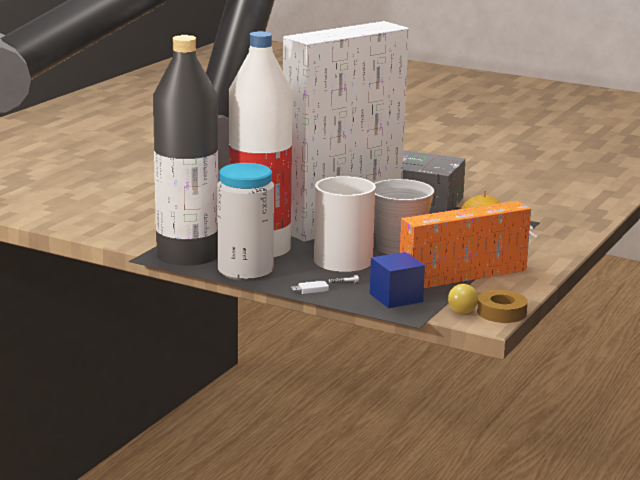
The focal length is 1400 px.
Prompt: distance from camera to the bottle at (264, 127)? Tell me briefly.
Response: It's 6.2 ft away.

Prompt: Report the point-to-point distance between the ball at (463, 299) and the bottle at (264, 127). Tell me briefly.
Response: roughly 1.2 ft

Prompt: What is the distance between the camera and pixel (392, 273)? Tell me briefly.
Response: 5.9 ft from the camera.

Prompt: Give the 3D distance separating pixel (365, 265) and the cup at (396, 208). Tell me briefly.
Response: 0.3 ft

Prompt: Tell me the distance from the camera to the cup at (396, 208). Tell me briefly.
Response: Roughly 6.4 ft from the viewpoint.

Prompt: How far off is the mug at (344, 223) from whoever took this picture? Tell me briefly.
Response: Somewhere near 6.3 ft.

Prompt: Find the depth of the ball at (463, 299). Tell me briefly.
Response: Roughly 5.9 ft.

